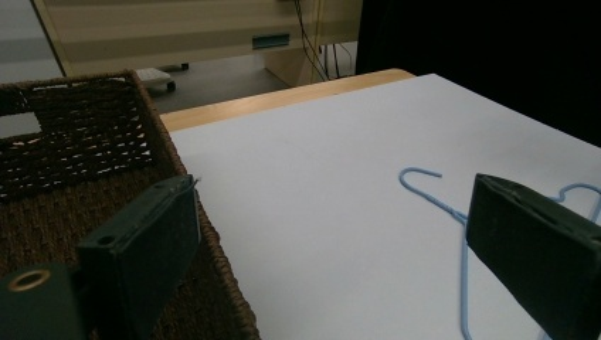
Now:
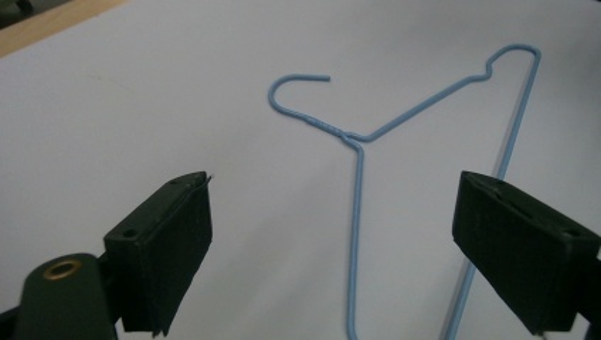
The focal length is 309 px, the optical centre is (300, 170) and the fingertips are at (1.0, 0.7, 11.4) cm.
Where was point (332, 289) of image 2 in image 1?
[449, 301]
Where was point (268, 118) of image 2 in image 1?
[398, 191]
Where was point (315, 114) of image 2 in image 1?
[433, 194]
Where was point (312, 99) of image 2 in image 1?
[430, 186]
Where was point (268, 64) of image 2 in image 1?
[398, 158]
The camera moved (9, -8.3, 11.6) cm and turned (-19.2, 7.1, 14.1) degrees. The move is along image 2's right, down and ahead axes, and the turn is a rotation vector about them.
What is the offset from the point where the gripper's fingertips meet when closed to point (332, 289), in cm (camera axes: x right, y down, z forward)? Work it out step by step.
In image 1: (449, 301)
Lens distortion: small
Without the rotation = (449, 301) rotated by (19.2, -7.1, -14.1) degrees = (409, 157)
Disparity in y = 157 - 289 = -132 px
Pixels from centre = 157 - 170 = -13 px
Depth = (focal length × move down - pixels from centre × move ahead) / disparity = (309 × (-8.3) - (-13) × 11.6) / (-132) = (-2564.7 - (-150.8)) / (-132) = -2413.9 / (-132) = 18.3 cm
Right of the camera = (x - centre x) × depth / focal length = (332 - 300) × 18.3 / 309 = 1.9 cm
Down from the camera = (y - centre y) × depth / focal length = (289 - 170) × 18.3 / 309 = 7.0 cm
From the fingertips = (right, down, depth) - fingertips = (1.9, 7.0, 18.3) - (1.0, 0.7, 11.4) = (0.9, 6.3, 6.9) cm
Between the fingers? no
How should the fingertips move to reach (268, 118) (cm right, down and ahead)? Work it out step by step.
In image 1: (398, 191)
Lens distortion: small
Without the rotation = (398, 191) rotated by (19.2, -7.1, -14.1) degrees = (350, 67)
Disparity in x = 350 - 268 = 82 px
Pixels from centre = 350 - 300 = 50 px
Depth = (focal length × move right - pixels from centre × move ahead) / disparity = (309 × 9 - 50 × 11.6) / 82 = (2781 - 580) / 82 = 2201 / 82 = 26.8 cm
Right of the camera = (x - centre x) × depth / focal length = (268 - 300) × 26.8 / 309 = -2.8 cm
Down from the camera = (y - centre y) × depth / focal length = (118 - 170) × 26.8 / 309 = -4.5 cm
From the fingertips = (right, down, depth) - fingertips = (-2.8, -4.5, 26.8) - (1.0, 0.7, 11.4) = (-3.8, -5.2, 15.4) cm
Between the fingers? no
